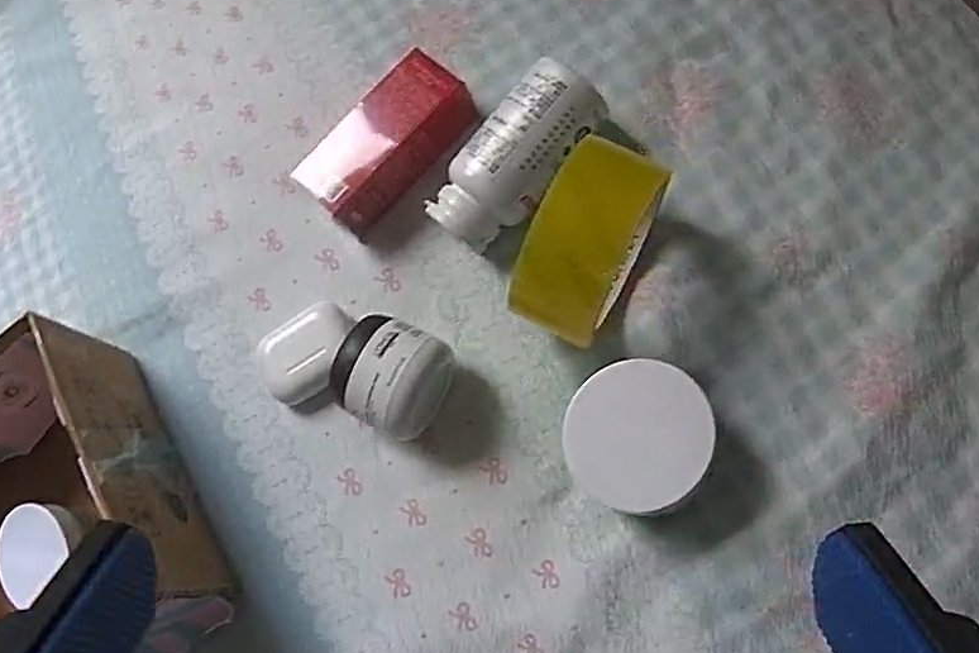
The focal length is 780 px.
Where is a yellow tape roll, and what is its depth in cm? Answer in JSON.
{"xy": [595, 218], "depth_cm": 32.7}
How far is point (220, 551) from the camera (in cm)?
40.8
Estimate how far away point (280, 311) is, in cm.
44.4
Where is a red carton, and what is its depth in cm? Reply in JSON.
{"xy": [419, 109], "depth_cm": 41.3}
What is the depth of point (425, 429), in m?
0.406
